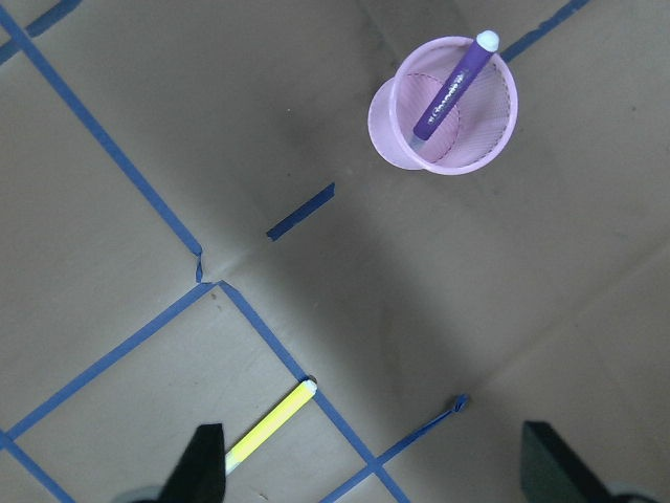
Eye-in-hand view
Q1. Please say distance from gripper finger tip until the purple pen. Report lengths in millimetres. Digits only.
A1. 250

